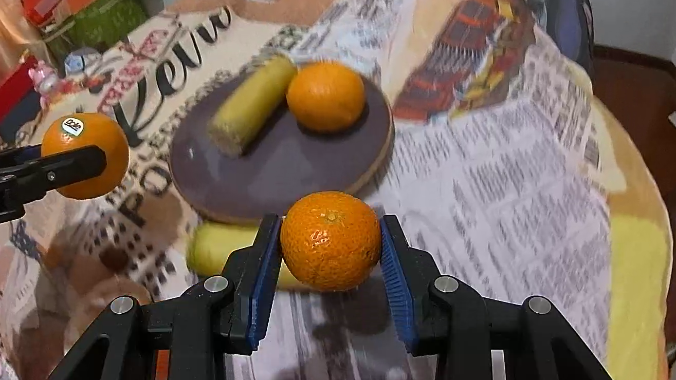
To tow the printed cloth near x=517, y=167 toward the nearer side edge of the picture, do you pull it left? no
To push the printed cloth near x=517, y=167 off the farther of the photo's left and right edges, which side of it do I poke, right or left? right
